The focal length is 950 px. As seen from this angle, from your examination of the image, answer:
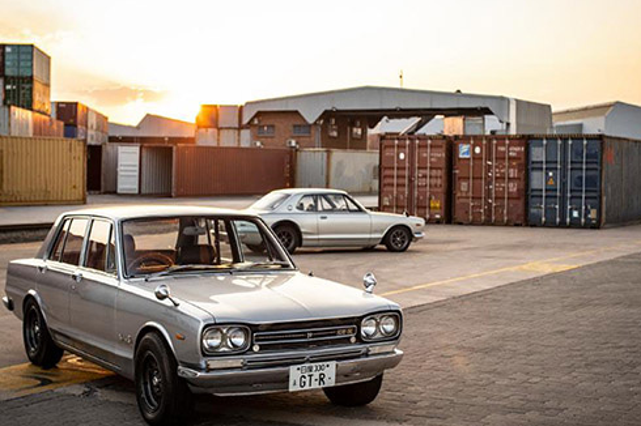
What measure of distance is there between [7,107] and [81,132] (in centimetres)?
2199

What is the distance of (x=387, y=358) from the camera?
6.50 meters

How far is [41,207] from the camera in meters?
38.7

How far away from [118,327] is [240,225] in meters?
1.37

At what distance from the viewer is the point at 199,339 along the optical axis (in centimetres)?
588

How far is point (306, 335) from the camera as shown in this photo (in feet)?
20.2

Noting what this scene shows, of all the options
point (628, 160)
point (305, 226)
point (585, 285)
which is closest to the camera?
point (585, 285)

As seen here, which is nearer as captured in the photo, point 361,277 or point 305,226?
point 361,277

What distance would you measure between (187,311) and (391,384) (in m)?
2.29

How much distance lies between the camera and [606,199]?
105 feet

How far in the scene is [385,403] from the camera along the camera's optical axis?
23.2 feet

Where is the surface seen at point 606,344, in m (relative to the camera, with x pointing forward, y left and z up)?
(9.58, -2.89, -1.33)

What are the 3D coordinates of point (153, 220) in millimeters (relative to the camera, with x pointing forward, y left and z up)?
(7373, 1297, -56)

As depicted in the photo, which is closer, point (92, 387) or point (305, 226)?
point (92, 387)

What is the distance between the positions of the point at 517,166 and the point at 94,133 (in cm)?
4517

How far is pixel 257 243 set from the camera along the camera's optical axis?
25.1 ft

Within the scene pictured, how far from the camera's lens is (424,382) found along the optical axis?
780cm

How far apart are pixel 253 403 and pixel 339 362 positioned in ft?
3.57

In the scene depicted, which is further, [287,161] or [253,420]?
[287,161]

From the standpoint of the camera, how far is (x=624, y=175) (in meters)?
33.8

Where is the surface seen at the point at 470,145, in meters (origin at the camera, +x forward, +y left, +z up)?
(33.01, -5.21, 2.34)

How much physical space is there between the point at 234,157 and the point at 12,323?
4404 cm

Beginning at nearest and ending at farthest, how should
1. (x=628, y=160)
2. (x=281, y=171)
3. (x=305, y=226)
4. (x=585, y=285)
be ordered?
(x=585, y=285) < (x=305, y=226) < (x=628, y=160) < (x=281, y=171)
